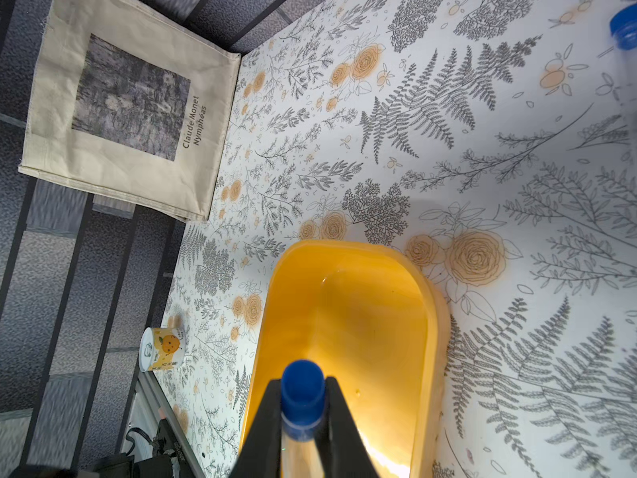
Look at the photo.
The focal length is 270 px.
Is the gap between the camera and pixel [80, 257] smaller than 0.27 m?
no
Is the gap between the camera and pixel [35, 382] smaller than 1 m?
yes
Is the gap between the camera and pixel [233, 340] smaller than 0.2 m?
no
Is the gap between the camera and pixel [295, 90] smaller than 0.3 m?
no
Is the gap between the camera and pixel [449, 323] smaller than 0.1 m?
no
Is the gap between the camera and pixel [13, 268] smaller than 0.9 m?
yes
